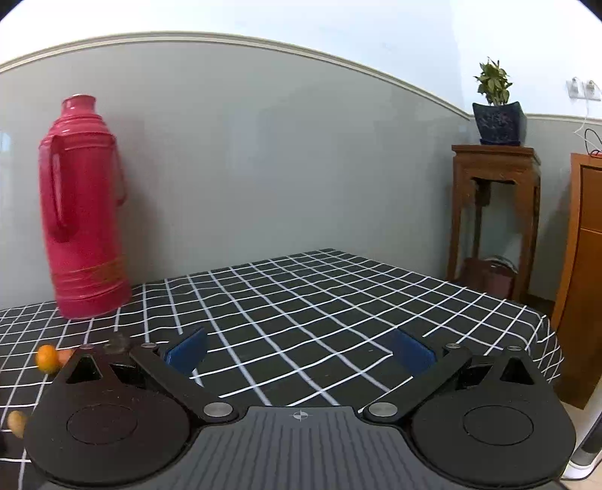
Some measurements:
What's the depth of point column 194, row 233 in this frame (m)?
Its depth is about 0.566 metres.

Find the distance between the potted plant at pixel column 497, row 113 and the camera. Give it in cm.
Roughly 70.9 centimetres.

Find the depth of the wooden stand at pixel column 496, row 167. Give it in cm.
Looks like 74.0 centimetres.

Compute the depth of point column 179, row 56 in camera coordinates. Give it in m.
It's roughly 0.458 metres from the lens.

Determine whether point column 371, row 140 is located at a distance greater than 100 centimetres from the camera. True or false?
false

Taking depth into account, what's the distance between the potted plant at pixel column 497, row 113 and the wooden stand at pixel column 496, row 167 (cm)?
It's about 21.1 centimetres.

